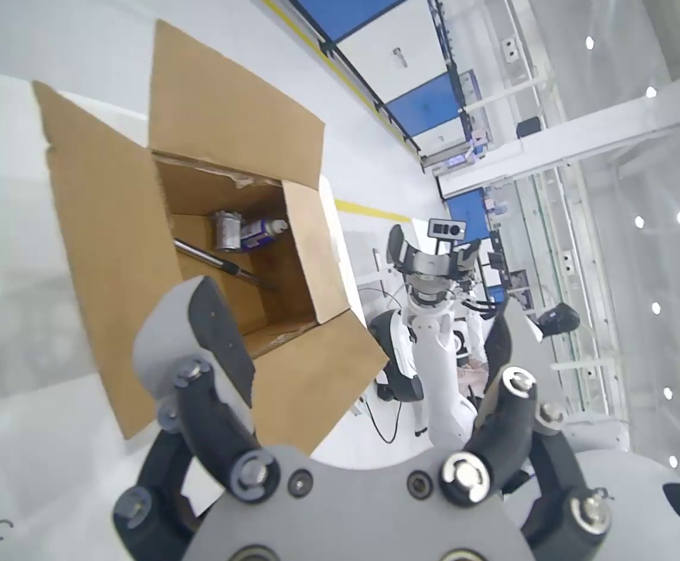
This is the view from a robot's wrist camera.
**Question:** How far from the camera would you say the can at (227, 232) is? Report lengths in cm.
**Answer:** 48.1

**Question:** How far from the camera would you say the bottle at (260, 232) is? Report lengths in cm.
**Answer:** 48.8

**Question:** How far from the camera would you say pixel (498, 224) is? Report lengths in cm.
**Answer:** 619.8

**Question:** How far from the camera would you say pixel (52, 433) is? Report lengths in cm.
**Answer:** 29.1

